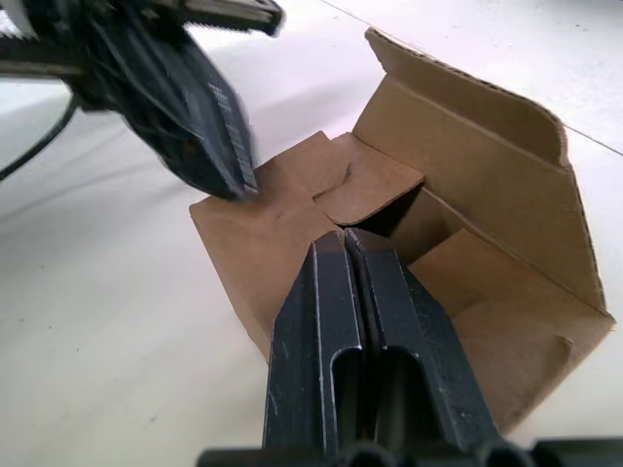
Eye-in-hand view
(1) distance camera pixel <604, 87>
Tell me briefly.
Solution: About 0.261 m.
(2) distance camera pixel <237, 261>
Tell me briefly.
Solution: About 0.116 m.
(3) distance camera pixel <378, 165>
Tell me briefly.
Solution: About 0.132 m.
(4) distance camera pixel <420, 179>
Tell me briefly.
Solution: About 0.124 m.
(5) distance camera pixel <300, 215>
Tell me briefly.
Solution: About 0.121 m.
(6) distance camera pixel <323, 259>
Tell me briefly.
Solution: About 0.079 m.
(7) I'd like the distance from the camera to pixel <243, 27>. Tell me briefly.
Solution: It's 0.158 m away.
